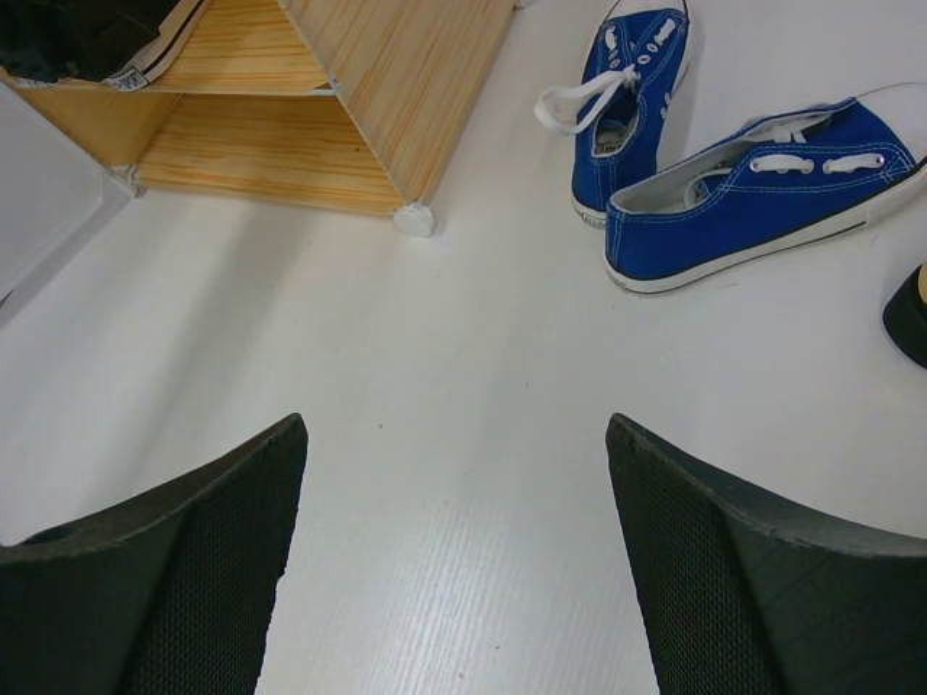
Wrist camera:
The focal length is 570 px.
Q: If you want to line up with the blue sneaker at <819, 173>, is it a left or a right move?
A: right
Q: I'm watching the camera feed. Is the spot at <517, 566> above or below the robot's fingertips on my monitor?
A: below
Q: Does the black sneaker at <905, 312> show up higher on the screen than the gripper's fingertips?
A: yes
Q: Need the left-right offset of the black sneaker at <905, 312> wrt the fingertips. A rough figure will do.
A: right: 28 cm
